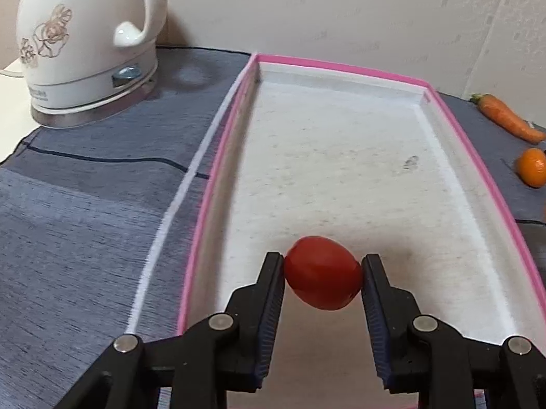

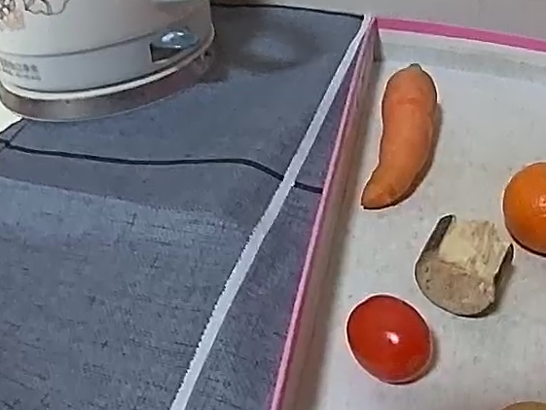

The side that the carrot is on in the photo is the right.
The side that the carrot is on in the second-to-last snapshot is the right.
